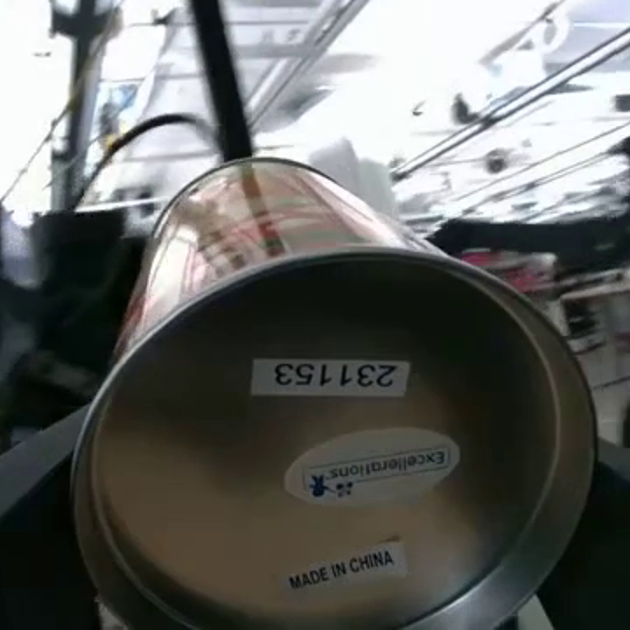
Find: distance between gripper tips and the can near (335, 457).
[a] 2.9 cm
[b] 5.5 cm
a
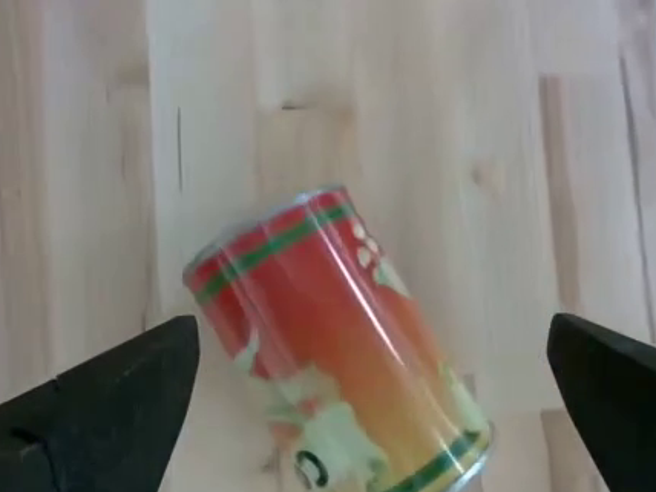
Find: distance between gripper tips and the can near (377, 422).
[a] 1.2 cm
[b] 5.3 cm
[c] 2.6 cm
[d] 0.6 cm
b
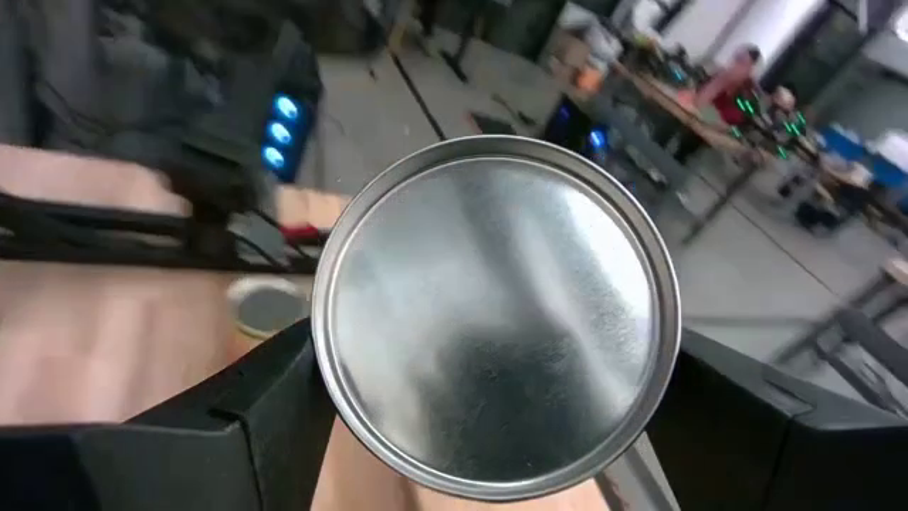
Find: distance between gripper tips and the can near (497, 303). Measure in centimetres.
1.7 cm
